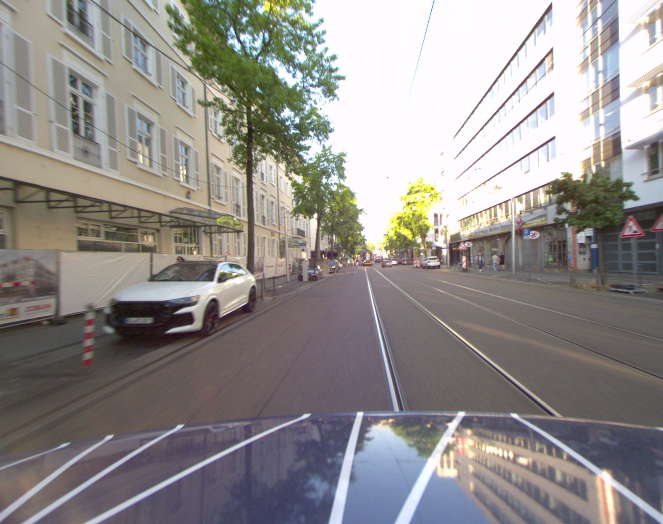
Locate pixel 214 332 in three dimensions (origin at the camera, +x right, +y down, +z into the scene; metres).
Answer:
(-2.69, 1.66, 7.32)

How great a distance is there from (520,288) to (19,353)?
17.3 meters

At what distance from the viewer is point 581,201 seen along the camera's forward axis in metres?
11.6

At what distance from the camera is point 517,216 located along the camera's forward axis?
24.8 m

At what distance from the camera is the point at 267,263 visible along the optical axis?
85.8ft

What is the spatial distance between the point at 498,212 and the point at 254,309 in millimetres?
27995

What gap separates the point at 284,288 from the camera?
19292 mm

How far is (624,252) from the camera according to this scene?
52.7ft

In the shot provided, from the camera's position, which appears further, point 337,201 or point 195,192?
point 337,201

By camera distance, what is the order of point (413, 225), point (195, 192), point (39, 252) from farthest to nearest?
point (413, 225)
point (195, 192)
point (39, 252)

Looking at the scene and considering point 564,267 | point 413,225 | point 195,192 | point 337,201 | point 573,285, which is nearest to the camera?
point 573,285

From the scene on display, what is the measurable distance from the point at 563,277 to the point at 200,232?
73.0ft

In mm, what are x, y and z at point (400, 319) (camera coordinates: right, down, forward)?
(1930, 1578, 8099)

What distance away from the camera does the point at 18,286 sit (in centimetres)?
805

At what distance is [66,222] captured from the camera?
10115 millimetres

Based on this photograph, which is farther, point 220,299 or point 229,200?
point 229,200

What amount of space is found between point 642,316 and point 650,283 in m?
8.36

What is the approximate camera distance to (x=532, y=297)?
35.2ft

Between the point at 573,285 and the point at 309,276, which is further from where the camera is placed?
the point at 309,276

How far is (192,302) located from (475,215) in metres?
35.9

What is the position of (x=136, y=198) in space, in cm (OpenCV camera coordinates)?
(-780, -258, 1302)

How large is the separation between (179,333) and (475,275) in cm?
2297

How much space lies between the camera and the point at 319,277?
2602cm
